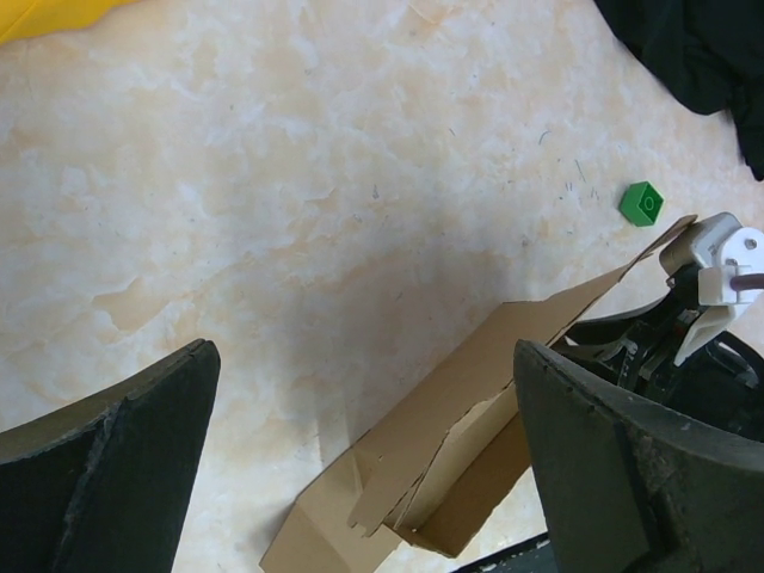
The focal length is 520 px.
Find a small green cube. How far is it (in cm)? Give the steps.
Pixel: (641, 202)
Edge pixels: (626, 189), (656, 219)
Size in pixels = √((656 − 626)² + (219 − 189)²) = 42 px
True size ≈ 4.1 cm
Distance = focal length × true size ÷ size in pixels = 520 × 4.1 ÷ 42 = 50.8 cm
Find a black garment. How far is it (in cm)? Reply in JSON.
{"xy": [744, 56], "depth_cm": 55.9}
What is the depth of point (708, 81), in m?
0.56
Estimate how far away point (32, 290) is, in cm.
28.9
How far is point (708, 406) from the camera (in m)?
0.30
